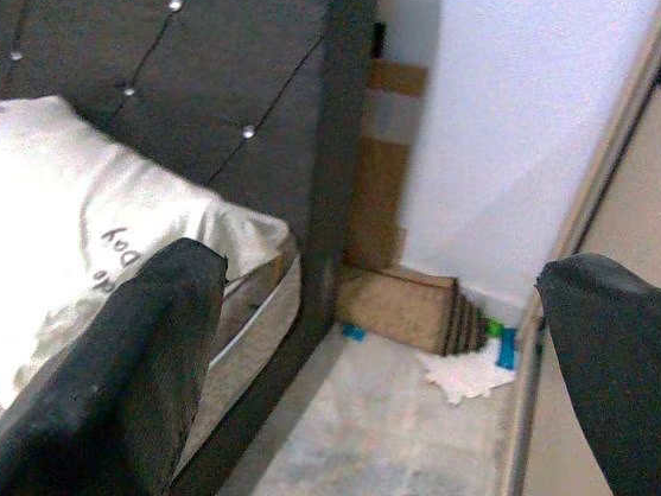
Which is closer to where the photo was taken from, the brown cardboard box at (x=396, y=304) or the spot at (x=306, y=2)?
spot at (x=306, y=2)
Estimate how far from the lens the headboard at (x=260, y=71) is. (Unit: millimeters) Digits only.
735
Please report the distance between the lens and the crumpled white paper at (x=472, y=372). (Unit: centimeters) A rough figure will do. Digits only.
107
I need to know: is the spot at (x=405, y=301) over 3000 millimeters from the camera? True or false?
False.
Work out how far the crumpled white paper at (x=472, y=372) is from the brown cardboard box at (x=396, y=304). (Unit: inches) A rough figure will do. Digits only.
9
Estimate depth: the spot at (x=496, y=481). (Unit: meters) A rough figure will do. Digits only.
0.89
